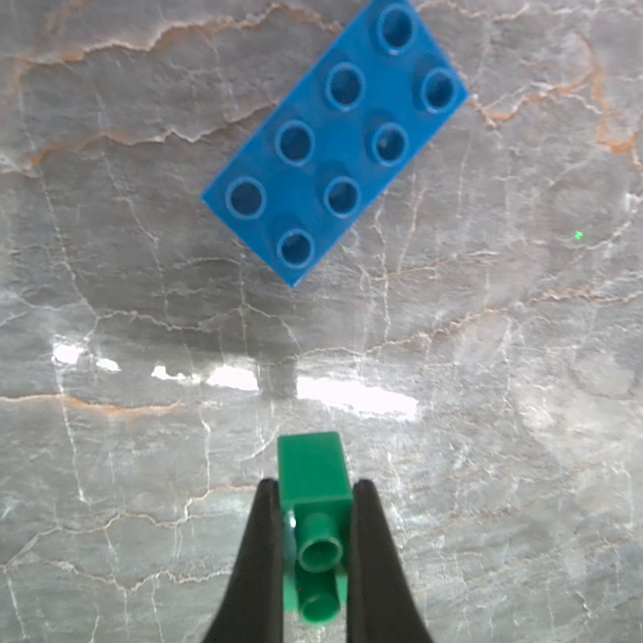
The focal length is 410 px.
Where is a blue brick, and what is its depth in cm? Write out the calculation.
Position in the image: (379, 95)
Edges: (246, 243), (431, 35)
Size in pixels = sqrt((431 - 246)^2 + (243 - 35)^2) = 278 px
Real size: about 6.2 cm
Distance = focal length * real size / size in pixels = 410 * 6.2 / 278 = 9.1 cm
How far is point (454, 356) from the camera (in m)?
0.14
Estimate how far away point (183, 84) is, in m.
0.10
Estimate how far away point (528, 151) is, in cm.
12.7
